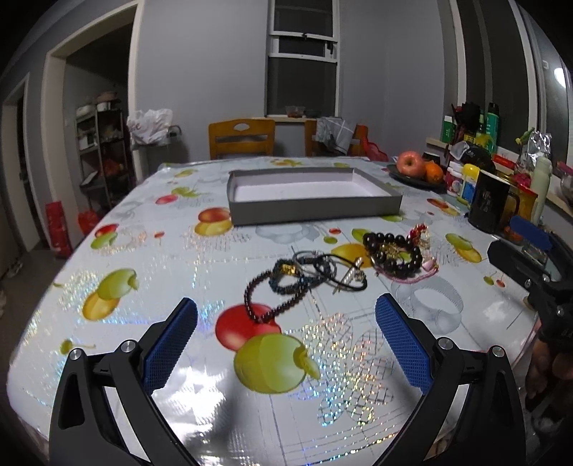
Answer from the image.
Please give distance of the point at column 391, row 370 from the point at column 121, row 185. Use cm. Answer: around 282.4 cm
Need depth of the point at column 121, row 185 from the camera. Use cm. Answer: around 199.5 cm
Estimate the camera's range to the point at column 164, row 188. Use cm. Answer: around 48.3 cm
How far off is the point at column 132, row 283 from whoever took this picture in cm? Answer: around 20.1 cm
